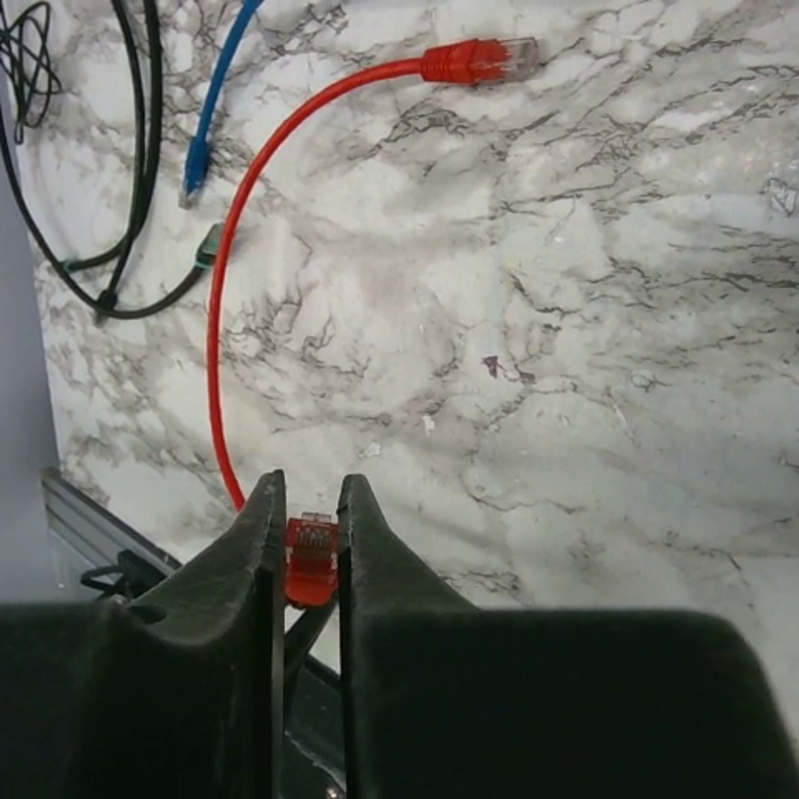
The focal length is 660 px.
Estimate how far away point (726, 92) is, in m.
0.190
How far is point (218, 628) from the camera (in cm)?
6.5
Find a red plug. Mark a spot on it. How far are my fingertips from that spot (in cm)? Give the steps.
Where the fingertips would meet: at (324, 490), depth ≈ 14.9 cm
Red plug: at (480, 59), depth ≈ 23.2 cm
Ahead = object depth - fingertip depth = 23.2 - 14.9 = 8.3 cm
Right of the fingertips ≈ 5.3 cm
Down from the fingertips ≈ -14.3 cm
Straight-line distance = √(ahead² + right² + down²) = √(8.3² + 5.3² + (-14.3)²) = 17.4 cm
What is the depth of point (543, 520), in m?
0.268
